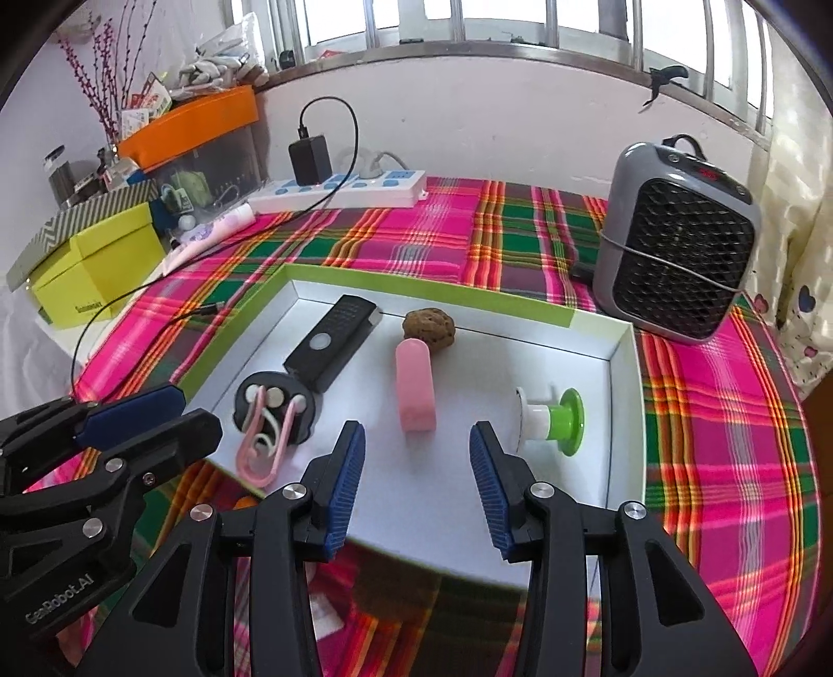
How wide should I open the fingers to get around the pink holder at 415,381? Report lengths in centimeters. 1.8 cm
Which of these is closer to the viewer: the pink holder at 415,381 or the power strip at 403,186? the pink holder
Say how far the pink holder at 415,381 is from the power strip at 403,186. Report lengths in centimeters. 26.8 cm
